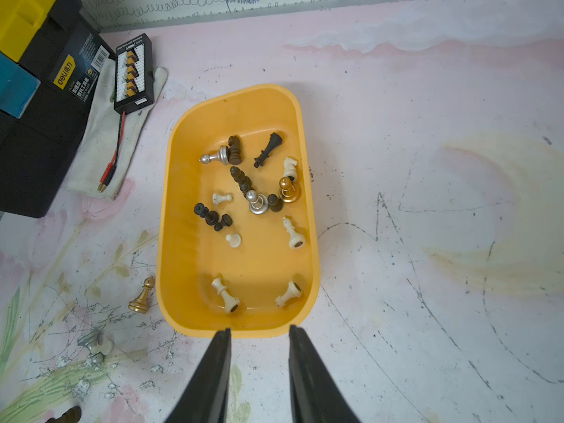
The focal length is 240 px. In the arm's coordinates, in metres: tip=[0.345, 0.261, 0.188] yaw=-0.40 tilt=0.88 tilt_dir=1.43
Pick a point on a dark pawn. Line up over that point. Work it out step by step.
Dark pawn: at (274, 201)
Spot straight below the gripper: (304, 321)
Gap right in the image: about -0.023 m
Gap up in the image: about 0.117 m
Image right, in the arm's axes = (cos(yaw), sin(yaw)) = (cos(-0.40), sin(-0.40)) = (0.921, -0.389)
Image up, in the arm's axes = (-sin(yaw), cos(yaw)) = (0.389, 0.921)
Move = gap right * image right + gap up * image up = -0.023 * (0.921, -0.389) + 0.117 * (0.389, 0.921) = (0.024, 0.117) m
Target = tip + move = (0.345, 0.261) + (0.024, 0.117) = (0.369, 0.378) m
Distance to move = sqrt(0.024^2 + 0.117^2) = 0.119 m
Lined up already (within 0.02 m)? 0.119 >= 0.02, so no
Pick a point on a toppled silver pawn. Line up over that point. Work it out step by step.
Toppled silver pawn: at (220, 156)
Spot straight below the gripper: (304, 321)
Gap right in the image: about -0.093 m
Gap up in the image: about 0.184 m
Image right, in the arm's axes = (cos(yaw), sin(yaw)) = (cos(-0.40), sin(-0.40)) = (0.921, -0.389)
Image up, in the arm's axes = (-sin(yaw), cos(yaw)) = (0.389, 0.921)
Move = gap right * image right + gap up * image up = -0.093 * (0.921, -0.389) + 0.184 * (0.389, 0.921) = (-0.014, 0.206) m
Target = tip + move = (0.345, 0.261) + (-0.014, 0.206) = (0.331, 0.467) m
Distance to move = sqrt((-0.014)^2 + 0.206^2) = 0.206 m
Lined up already (within 0.02 m)? 0.206 >= 0.02, so no
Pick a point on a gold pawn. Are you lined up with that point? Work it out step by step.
Gold pawn: at (138, 304)
Spot straight below the gripper: (304, 321)
Gap right in the image: about -0.200 m
Gap up in the image: about 0.013 m
Image right, in the arm's axes = (cos(yaw), sin(yaw)) = (cos(-0.40), sin(-0.40)) = (0.921, -0.389)
Image up, in the arm's axes = (-sin(yaw), cos(yaw)) = (0.389, 0.921)
Move = gap right * image right + gap up * image up = -0.200 * (0.921, -0.389) + 0.013 * (0.389, 0.921) = (-0.179, 0.090) m
Target = tip + move = (0.345, 0.261) + (-0.179, 0.090) = (0.166, 0.351) m
Distance to move = sqrt((-0.179)^2 + 0.090^2) = 0.200 m
Lined up (within 0.02 m)? 0.200 >= 0.02, so no
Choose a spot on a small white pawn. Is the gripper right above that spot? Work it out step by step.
Small white pawn: at (232, 301)
Spot straight below the gripper: (304, 321)
Gap right in the image: about -0.076 m
Gap up in the image: about 0.017 m
Image right, in the arm's axes = (cos(yaw), sin(yaw)) = (cos(-0.40), sin(-0.40)) = (0.921, -0.389)
Image up, in the arm's axes = (-sin(yaw), cos(yaw)) = (0.389, 0.921)
Move = gap right * image right + gap up * image up = -0.076 * (0.921, -0.389) + 0.017 * (0.389, 0.921) = (-0.063, 0.045) m
Target = tip + move = (0.345, 0.261) + (-0.063, 0.045) = (0.282, 0.306) m
Distance to move = sqrt((-0.063)^2 + 0.045^2) = 0.077 m
Lined up (within 0.02 m)? 0.077 >= 0.02, so no
